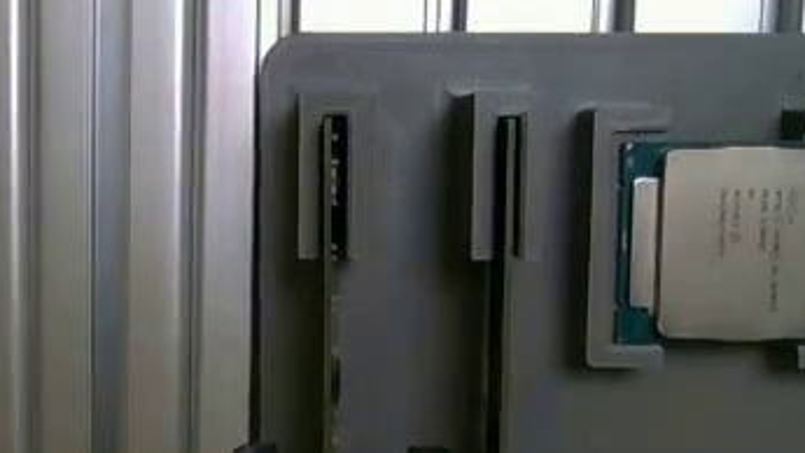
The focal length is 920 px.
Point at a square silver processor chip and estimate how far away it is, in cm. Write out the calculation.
Pixel: (750, 211)
Opposite edges: (743, 338), (751, 147)
Size in the image = √((751 − 743)² + (338 − 147)²) = 191 px
True size ≈ 4.2 cm
Distance from the camera = focal length × true size / size in the image = 920 × 4.2 / 191 = 20.2 cm
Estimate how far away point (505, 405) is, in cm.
21.1
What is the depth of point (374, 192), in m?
0.215
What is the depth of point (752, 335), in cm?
20.1
